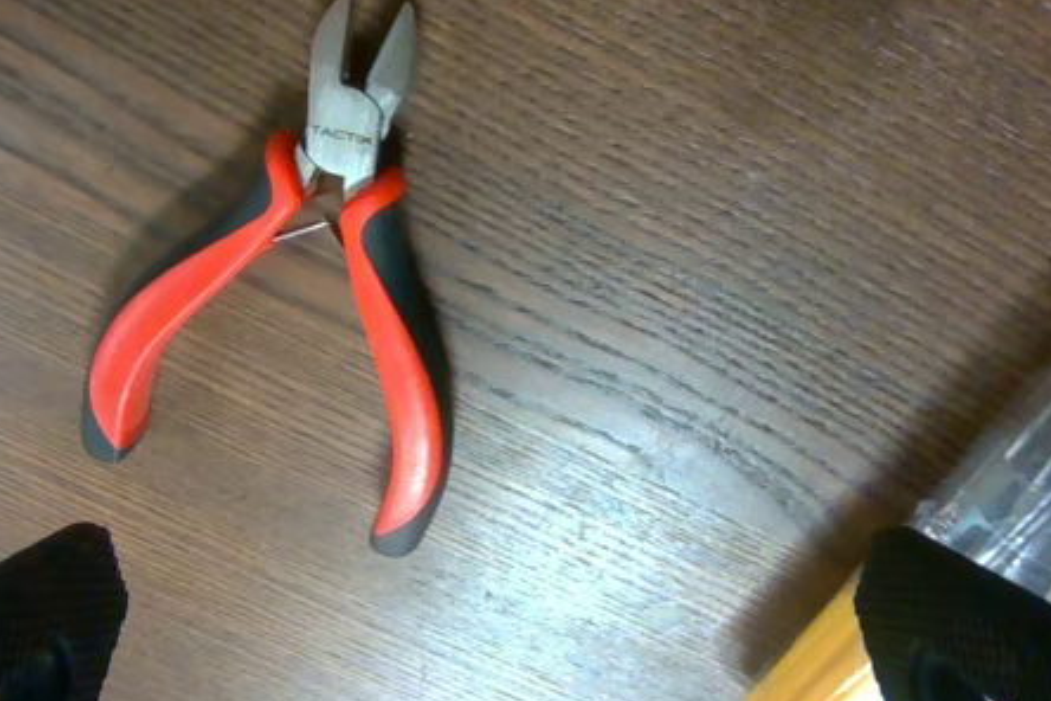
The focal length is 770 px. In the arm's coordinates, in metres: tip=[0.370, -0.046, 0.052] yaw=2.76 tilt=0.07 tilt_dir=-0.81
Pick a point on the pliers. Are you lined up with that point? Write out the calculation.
Pliers: at (169, 294)
Spot straight below the gripper: (507, 340)
Gap right in the picture ≈ -0.062 m
Gap up in the picture ≈ 0.012 m
Picture right, in the arm's axes = (cos(yaw), sin(yaw)) = (cos(2.76), sin(2.76)) = (-0.928, 0.372)
Picture up, in the arm's axes = (-sin(yaw), cos(yaw)) = (-0.372, -0.928)
Move = gap right × picture right + gap up × picture up = -0.062 × (-0.928, 0.372) + 0.012 × (-0.372, -0.928) = (0.053, -0.034) m
New position = tip + move = (0.370, -0.046) + (0.053, -0.034) = (0.423, -0.080) m
Length of the move = √(0.053² + (-0.034)²) = 0.063 m
Lined up (within 0.02 m)? 0.063 ≥ 0.02, so no
